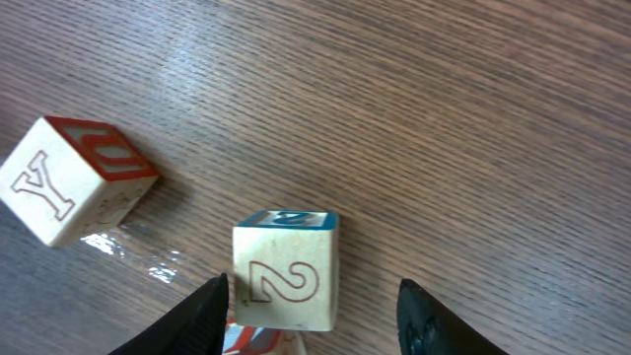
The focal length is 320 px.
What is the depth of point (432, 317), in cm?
6.9
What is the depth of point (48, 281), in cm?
13.5
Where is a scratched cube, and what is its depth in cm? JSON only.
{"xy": [77, 177], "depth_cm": 9.7}
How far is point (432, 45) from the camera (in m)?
0.110
